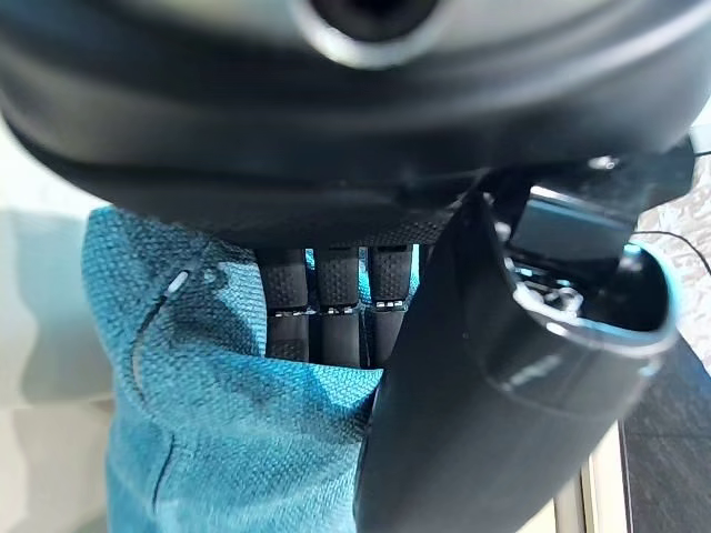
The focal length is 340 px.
Question: Next: pixel [313, 470] or pixel [451, 428], which is closer to the camera?
Answer: Pixel [451, 428]

Question: How far is pixel [269, 37] from where the picture was taken?
Answer: 0.04 meters

Question: Distance from camera: which is greater, pixel [448, 381] or pixel [274, 461]?
Answer: Pixel [274, 461]

Question: At what distance from the camera does pixel [233, 166] appear?
Answer: 0.06 meters

Question: Estimate the camera's range to pixel [227, 188].
Answer: 0.06 meters

Question: how far pixel [233, 166] from pixel [274, 461]
Answer: 0.08 meters

